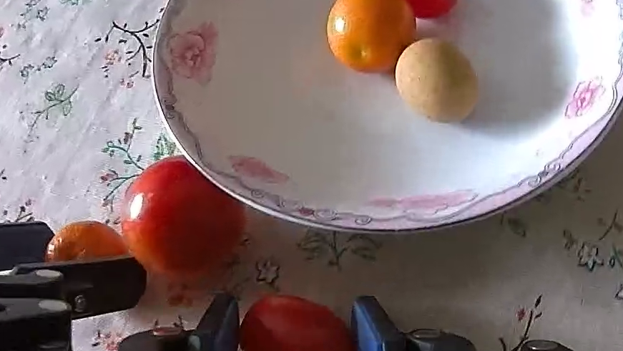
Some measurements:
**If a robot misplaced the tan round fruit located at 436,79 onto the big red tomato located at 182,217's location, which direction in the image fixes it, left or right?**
Right

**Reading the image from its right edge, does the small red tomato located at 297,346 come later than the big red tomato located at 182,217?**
No

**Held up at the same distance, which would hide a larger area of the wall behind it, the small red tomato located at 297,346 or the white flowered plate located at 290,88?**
The white flowered plate

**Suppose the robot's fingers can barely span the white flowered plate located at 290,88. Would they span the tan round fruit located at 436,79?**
Yes

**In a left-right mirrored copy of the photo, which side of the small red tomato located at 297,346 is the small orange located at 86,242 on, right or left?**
Right

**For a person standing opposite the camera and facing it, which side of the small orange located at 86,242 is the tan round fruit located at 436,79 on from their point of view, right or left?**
Left

